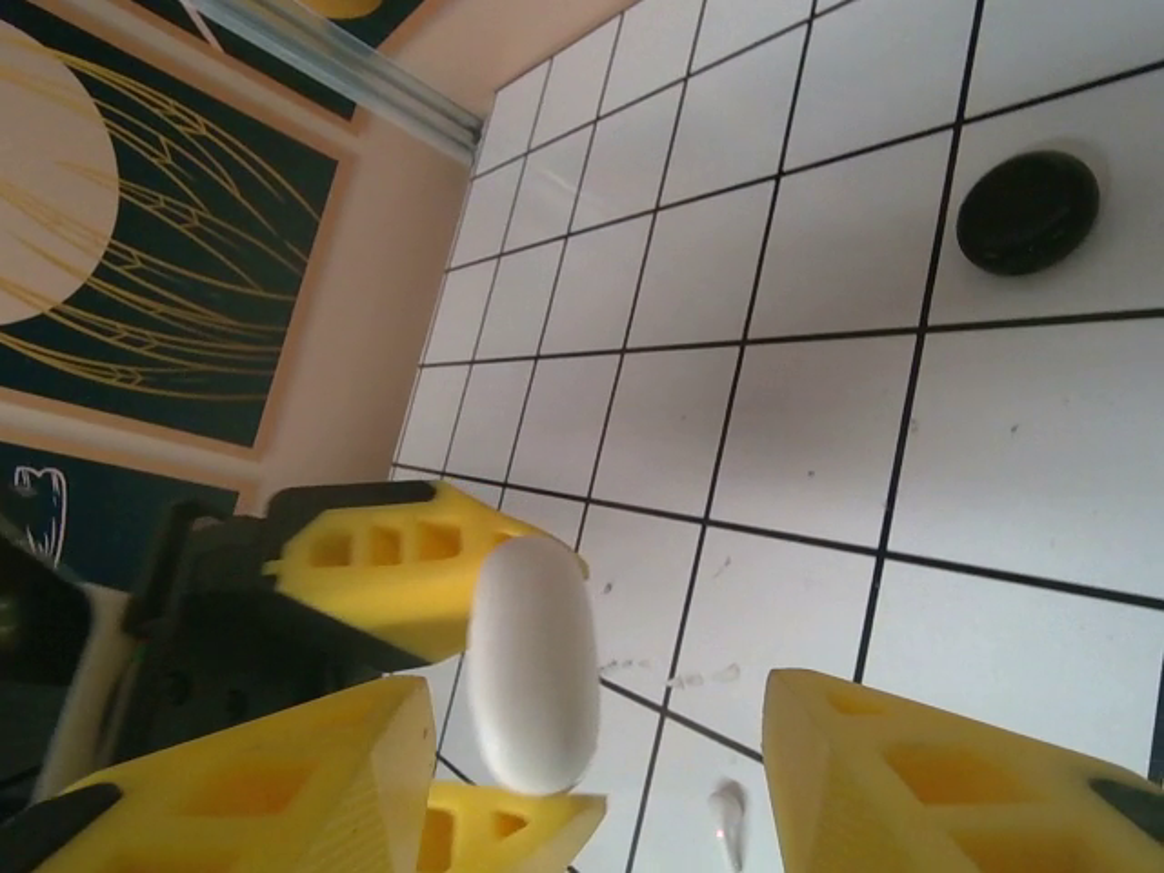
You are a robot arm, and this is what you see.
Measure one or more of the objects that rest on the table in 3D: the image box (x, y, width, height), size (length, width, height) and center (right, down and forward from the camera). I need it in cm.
1. black round object: [957, 151, 143, 125]; [4.7, 4.2, 1.9]; [17.7, -8.5, 28.2] cm

